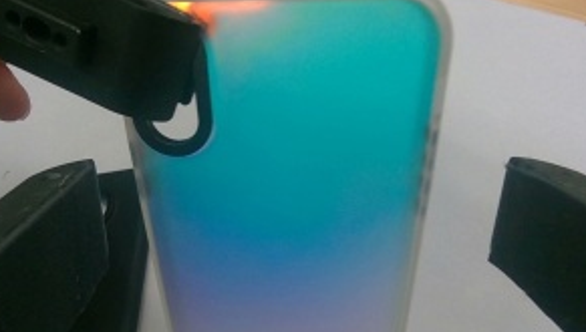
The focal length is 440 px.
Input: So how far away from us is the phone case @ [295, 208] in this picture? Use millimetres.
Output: around 123 millimetres
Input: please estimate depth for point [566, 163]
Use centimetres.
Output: around 25.6 centimetres
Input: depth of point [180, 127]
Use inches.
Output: around 4.3 inches
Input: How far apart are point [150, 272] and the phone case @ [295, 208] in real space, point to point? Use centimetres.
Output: around 15.6 centimetres
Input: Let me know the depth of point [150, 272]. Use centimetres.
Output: around 24.5 centimetres
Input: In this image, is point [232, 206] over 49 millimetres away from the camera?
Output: yes
